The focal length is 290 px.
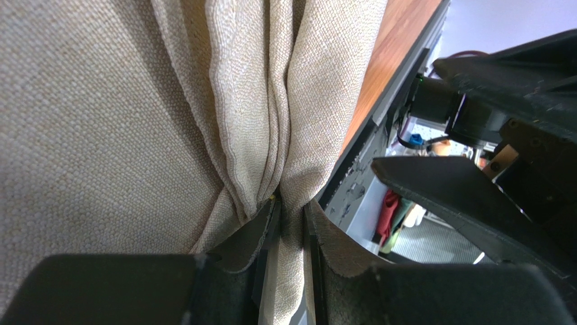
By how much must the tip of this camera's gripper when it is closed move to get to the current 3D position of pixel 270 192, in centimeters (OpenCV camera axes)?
(-0.9, -0.6, -1.5)

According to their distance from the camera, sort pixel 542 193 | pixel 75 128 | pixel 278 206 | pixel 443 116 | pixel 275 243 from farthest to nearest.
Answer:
pixel 443 116 > pixel 542 193 > pixel 278 206 > pixel 275 243 > pixel 75 128

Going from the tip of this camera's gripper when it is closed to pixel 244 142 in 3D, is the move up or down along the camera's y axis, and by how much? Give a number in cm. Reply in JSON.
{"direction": "up", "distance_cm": 2.7}

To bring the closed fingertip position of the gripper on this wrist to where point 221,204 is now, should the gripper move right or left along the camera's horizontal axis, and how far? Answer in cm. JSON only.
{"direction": "left", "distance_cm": 2.7}

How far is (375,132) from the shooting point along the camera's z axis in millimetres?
354

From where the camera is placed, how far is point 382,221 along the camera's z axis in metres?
0.763

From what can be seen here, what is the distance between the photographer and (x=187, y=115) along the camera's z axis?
0.087m

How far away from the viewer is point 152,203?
85 mm

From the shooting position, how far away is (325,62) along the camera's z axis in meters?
0.112

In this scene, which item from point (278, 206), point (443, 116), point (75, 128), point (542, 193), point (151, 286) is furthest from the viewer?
point (443, 116)

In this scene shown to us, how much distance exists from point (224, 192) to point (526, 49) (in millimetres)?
137

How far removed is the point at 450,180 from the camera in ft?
0.498

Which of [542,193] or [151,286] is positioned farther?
[542,193]

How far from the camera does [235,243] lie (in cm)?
8.5

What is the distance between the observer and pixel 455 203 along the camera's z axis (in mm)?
140

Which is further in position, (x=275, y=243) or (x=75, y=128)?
(x=275, y=243)

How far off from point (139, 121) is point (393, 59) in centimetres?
30.6

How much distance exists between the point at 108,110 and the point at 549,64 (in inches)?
6.59

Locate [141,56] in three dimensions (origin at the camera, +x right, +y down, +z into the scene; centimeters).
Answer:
(-3.5, -2.5, 6.8)

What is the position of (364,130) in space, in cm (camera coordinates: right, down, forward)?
(8.5, -4.1, 34.3)

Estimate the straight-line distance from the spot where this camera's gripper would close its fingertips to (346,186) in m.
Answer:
0.173

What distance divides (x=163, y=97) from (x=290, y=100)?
5.5 cm

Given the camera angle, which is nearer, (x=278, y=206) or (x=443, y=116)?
(x=278, y=206)

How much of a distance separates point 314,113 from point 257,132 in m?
0.026

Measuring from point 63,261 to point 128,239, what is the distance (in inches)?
2.10

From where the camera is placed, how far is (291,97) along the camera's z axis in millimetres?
119

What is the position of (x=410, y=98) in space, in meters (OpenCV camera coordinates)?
(0.174, -0.098, 0.429)
